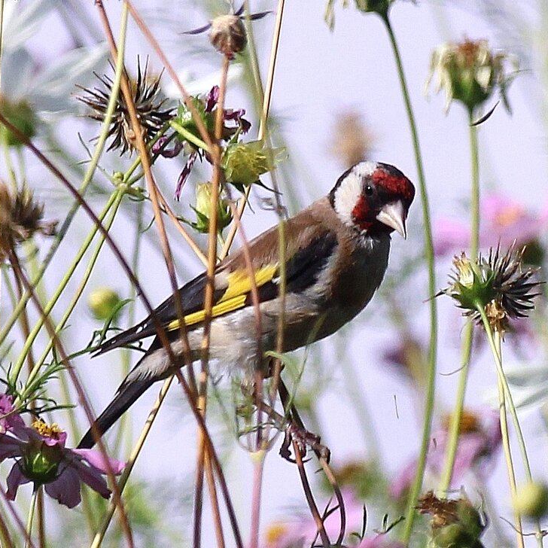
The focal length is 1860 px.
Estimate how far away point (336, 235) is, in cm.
56.0
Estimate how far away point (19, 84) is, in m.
0.376
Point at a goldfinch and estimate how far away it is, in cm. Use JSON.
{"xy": [309, 297], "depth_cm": 52.5}
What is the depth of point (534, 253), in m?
0.438
